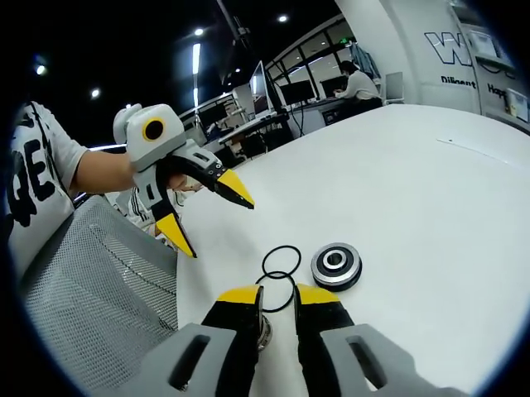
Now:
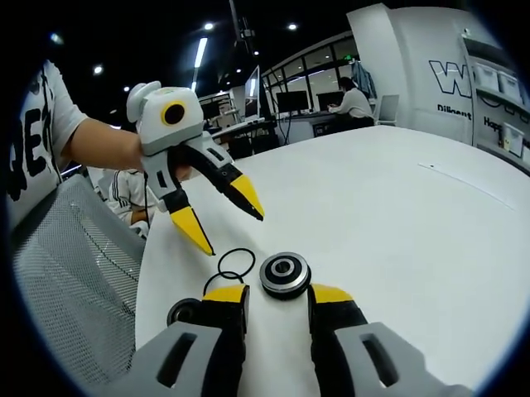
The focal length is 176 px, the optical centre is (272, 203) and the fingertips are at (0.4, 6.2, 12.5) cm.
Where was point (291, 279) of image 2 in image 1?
[345, 270]
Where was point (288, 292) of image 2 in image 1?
[342, 284]
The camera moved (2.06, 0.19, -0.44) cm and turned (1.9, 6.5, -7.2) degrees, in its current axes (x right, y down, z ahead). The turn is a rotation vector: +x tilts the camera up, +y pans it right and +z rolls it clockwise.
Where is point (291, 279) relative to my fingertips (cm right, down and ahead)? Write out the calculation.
Match in image 1: (345, 270)
Lens distortion: too large to triangulate
Estimated depth ≈ 13.1 cm
Right of the camera ≈ 1.5 cm
Down from the camera ≈ 6.0 cm
From the fingertips = (right, down, depth) - fingertips = (1.5, 6.0, 13.1) - (0.4, 6.2, 12.5) = (1.1, -0.2, 0.6) cm
Between the fingers? maybe
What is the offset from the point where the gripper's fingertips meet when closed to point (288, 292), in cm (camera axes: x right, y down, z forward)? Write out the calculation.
Match in image 1: (342, 284)
Lens distortion: too large to triangulate
Estimated depth ≈ 12.6 cm
Right of the camera ≈ 1.2 cm
Down from the camera ≈ 7.0 cm
From the fingertips = (right, down, depth) - fingertips = (1.2, 7.0, 12.6) - (0.4, 6.2, 12.5) = (0.8, 0.8, 0.1) cm
Between the fingers? yes
